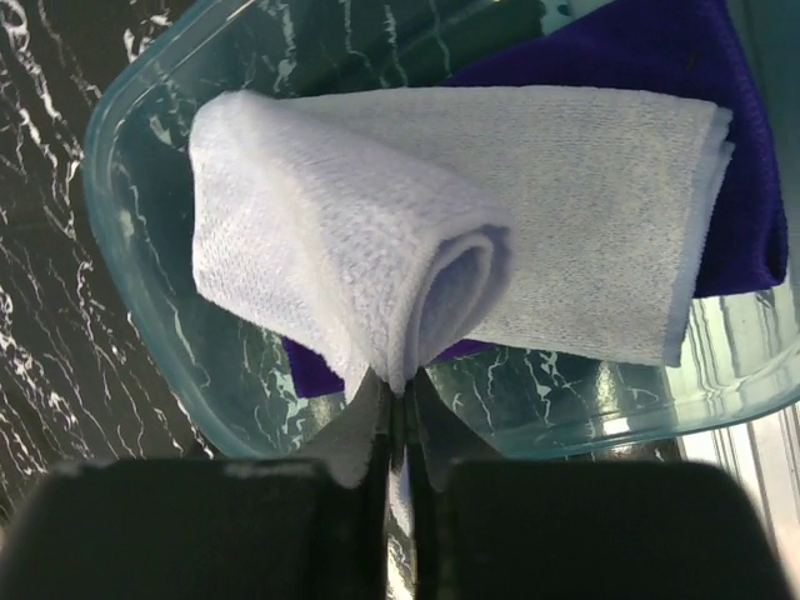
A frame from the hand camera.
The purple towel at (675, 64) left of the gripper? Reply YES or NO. NO
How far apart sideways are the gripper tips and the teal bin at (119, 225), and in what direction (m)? Estimate: 0.171 m to the left.
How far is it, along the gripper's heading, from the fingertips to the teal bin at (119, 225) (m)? 0.146 m ahead.
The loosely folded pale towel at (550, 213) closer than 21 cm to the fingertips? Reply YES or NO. YES
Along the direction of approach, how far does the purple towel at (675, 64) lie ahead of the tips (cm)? Approximately 11.5 cm.
